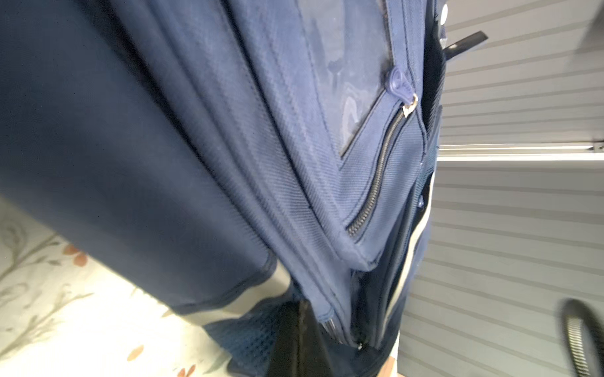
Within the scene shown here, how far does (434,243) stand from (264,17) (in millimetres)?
841

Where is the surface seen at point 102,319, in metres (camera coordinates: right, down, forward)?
(-0.088, 0.054, 0.097)

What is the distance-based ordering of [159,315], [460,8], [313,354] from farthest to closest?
1. [460,8]
2. [159,315]
3. [313,354]

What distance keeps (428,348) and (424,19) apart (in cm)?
82.3

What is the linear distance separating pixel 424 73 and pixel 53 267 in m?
0.26

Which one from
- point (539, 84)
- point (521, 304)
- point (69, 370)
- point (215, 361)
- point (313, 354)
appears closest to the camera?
point (313, 354)

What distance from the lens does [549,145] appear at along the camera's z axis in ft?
2.03

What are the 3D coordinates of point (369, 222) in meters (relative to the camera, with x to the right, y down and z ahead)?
(0.038, 0.018, 0.127)

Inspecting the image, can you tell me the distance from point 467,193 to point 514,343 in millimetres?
383

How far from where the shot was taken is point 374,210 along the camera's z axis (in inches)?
5.16

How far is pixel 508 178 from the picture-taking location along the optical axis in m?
0.67

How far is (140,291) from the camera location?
10.8 centimetres

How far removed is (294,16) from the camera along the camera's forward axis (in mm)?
65

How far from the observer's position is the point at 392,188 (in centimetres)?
14.8

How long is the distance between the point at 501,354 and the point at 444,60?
77.3 cm

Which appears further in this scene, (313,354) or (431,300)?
(431,300)

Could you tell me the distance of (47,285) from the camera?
3.26 inches

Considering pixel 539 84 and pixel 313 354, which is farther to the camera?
pixel 539 84

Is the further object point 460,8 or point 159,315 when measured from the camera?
point 460,8

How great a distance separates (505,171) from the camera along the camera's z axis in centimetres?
68.1

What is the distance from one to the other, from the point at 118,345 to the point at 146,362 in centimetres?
1.9

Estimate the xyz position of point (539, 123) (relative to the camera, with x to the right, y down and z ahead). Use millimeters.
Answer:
(573, -148, 547)

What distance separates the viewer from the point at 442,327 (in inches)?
26.91
